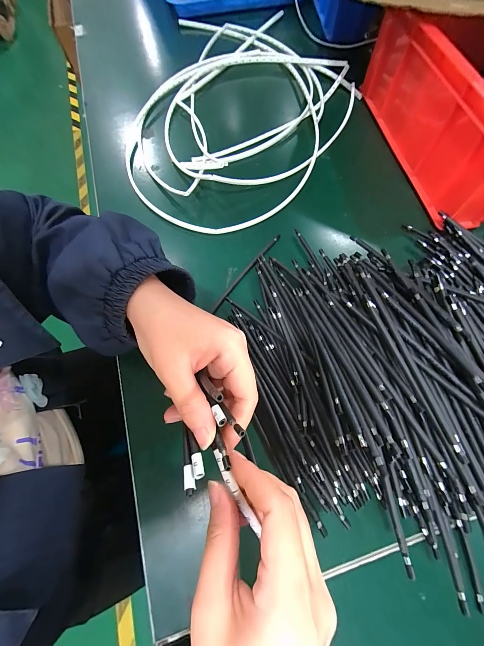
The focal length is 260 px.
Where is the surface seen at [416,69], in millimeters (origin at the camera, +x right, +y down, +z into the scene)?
(243, -353, 353)

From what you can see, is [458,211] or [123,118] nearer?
[458,211]

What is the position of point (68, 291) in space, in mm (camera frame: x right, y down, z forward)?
(-135, -25, 208)

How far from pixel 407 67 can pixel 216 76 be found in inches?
12.77

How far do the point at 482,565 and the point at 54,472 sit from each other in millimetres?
378

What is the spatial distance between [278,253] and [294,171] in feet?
0.479

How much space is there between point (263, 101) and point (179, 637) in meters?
0.771

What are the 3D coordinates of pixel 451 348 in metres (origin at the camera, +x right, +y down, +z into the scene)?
(0.161, 0.019, 0.201)

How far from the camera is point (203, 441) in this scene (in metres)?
0.179

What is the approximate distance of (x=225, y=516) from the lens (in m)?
0.162

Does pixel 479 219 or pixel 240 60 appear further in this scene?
pixel 240 60

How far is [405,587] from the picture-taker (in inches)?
8.75

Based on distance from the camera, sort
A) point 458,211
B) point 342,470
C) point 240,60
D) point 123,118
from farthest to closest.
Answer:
point 123,118
point 240,60
point 458,211
point 342,470

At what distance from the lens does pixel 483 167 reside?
273mm

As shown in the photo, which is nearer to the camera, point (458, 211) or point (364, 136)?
point (458, 211)

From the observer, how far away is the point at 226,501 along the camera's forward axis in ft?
0.550

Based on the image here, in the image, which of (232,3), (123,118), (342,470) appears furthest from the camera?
(123,118)

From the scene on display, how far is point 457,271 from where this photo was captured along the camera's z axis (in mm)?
286

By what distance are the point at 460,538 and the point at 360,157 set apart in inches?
19.19

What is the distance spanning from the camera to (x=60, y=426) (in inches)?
15.92

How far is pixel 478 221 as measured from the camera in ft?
1.112

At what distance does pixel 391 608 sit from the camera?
8.58 inches

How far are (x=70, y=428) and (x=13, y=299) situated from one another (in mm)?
271
